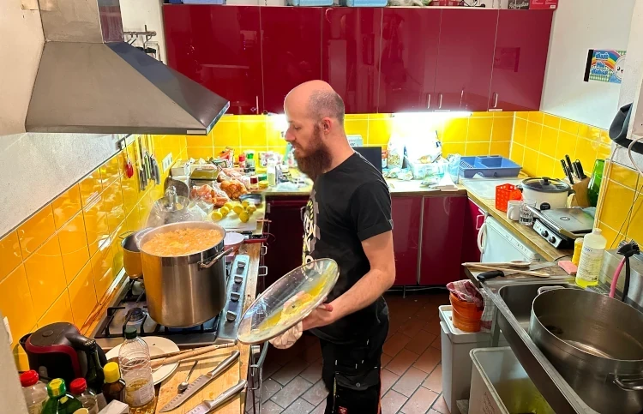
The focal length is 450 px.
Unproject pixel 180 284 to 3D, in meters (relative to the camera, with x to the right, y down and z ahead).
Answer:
(-0.44, 0.24, 1.42)

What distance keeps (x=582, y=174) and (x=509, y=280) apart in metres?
1.17

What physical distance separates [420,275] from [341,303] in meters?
2.10

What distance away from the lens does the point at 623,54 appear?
2.43 metres

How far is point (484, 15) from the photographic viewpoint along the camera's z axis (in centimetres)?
297

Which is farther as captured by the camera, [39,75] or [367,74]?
[367,74]

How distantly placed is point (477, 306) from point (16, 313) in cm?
183

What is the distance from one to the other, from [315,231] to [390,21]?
6.17 ft

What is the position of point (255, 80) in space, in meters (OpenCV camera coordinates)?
(-0.44, -0.85, 3.00)

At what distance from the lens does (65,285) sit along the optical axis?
1.47m

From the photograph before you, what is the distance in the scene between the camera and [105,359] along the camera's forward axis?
1.24 m

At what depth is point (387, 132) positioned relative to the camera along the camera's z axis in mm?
3508

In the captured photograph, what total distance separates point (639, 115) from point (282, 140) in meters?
2.45

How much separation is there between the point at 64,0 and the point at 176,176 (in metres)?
1.66

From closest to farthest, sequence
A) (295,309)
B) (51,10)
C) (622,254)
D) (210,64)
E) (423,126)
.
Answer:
(295,309)
(51,10)
(622,254)
(210,64)
(423,126)

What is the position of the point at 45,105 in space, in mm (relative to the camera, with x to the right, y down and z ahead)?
(-753, -279, 1228)

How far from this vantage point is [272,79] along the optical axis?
300cm

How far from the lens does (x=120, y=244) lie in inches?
77.6

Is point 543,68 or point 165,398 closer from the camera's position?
point 165,398

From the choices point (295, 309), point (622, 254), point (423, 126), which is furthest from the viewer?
point (423, 126)

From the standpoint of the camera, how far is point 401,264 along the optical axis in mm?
3254

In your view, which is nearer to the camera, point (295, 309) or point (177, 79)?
point (295, 309)

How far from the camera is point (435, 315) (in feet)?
10.4
